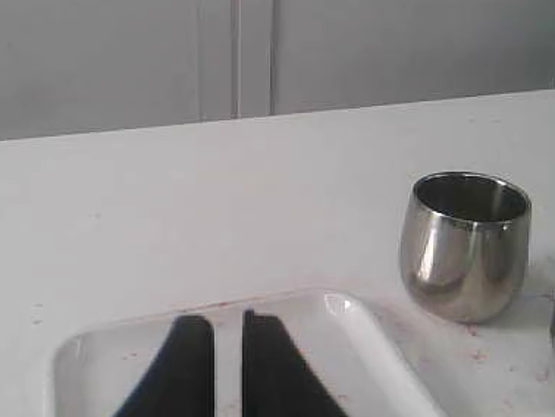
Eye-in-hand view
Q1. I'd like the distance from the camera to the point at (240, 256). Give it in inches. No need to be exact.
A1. about 22 in

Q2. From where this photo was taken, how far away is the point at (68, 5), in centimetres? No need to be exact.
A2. about 94 cm

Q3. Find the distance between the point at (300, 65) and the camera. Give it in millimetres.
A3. about 1075 mm

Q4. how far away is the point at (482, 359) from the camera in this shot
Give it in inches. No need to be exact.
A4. about 19 in

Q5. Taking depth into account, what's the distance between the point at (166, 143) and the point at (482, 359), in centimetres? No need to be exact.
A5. about 41 cm

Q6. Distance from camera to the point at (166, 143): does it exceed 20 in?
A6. yes

